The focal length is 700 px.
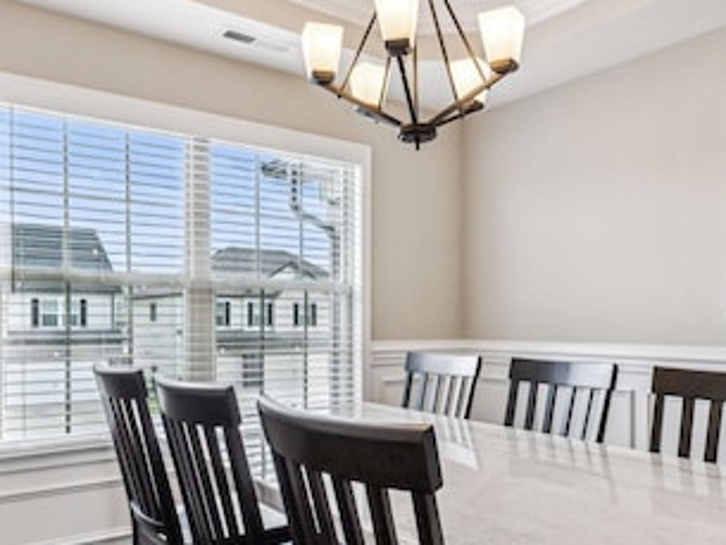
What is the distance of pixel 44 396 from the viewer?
9.84ft

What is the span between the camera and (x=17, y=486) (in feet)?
9.52

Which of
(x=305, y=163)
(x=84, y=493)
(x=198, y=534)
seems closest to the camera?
(x=198, y=534)

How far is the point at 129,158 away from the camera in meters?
3.27

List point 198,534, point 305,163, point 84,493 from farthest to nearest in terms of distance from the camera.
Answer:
point 305,163 → point 84,493 → point 198,534

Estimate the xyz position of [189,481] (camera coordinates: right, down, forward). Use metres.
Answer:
(-0.43, 0.52, 1.72)

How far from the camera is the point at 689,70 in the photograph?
321 centimetres

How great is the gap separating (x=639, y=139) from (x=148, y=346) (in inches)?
100

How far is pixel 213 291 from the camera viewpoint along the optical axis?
3.44 m

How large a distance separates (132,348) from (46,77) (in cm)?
119

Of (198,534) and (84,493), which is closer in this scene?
(198,534)

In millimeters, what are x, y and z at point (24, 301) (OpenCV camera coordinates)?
(-1385, 133, 3001)

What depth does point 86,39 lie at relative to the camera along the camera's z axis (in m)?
3.23

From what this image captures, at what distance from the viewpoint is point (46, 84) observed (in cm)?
308

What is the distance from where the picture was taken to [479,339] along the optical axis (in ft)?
13.9

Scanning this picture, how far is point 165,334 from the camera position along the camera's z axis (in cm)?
330

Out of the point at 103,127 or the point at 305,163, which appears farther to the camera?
the point at 305,163

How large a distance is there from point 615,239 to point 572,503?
233 centimetres

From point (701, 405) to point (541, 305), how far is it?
110 cm

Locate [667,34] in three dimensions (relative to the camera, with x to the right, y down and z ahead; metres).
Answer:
(1.39, -1.07, 3.17)

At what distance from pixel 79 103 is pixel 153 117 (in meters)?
0.31

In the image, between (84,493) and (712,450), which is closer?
(712,450)

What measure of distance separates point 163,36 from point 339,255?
135 centimetres
